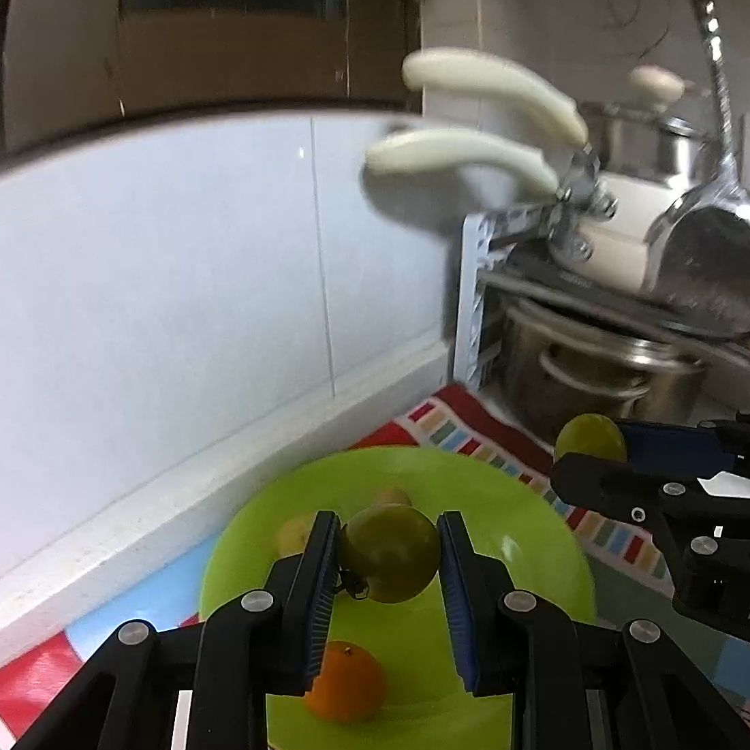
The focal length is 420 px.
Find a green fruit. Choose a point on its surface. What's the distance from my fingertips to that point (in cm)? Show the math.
Where the fingertips would meet: at (387, 524), depth: about 13.1 cm
Green fruit: at (390, 545), depth: about 10.5 cm
Forward = object depth - fingertip depth = 10.5 - 13.1 = -2.6 cm
Right of the fingertips: about 0.1 cm
Down from the fingertips: about -0.1 cm
Straight-line distance = sqrt(forward^2 + right^2 + down^2) = sqrt((-2.6)^2 + 0.1^2 + (-0.1)^2) = 2.6 cm
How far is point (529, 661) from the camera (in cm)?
6.2
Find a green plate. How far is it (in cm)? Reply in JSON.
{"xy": [432, 733], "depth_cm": 15.2}
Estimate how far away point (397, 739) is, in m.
0.15
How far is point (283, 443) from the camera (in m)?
0.27
